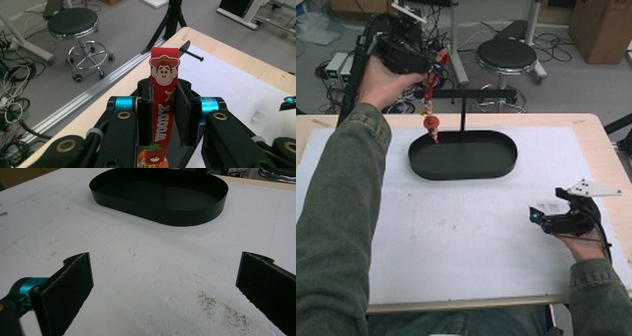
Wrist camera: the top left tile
Prompt: Need the farther of the spot at pixel x=218, y=51 and the spot at pixel x=73, y=22 from the camera.
[A] the spot at pixel x=218, y=51 [B] the spot at pixel x=73, y=22
Response: [B] the spot at pixel x=73, y=22

Prompt: Need the farther of the spot at pixel x=58, y=86 and the spot at pixel x=67, y=28 from the camera.
[A] the spot at pixel x=58, y=86 [B] the spot at pixel x=67, y=28
Response: [A] the spot at pixel x=58, y=86

Prompt: Need the farther of the spot at pixel x=226, y=22 and the spot at pixel x=167, y=44 from the camera.
[A] the spot at pixel x=226, y=22 [B] the spot at pixel x=167, y=44
Response: [A] the spot at pixel x=226, y=22

Prompt: Can you measure the spot at pixel x=67, y=28 to the spot at pixel x=226, y=22?
[A] 1850 mm [B] 559 mm [C] 307 mm [D] 1017 mm
Response: [A] 1850 mm

Prompt: how far away is the spot at pixel x=46, y=135 from the camera in this shot
[A] 994 mm [B] 1649 mm
Response: [A] 994 mm

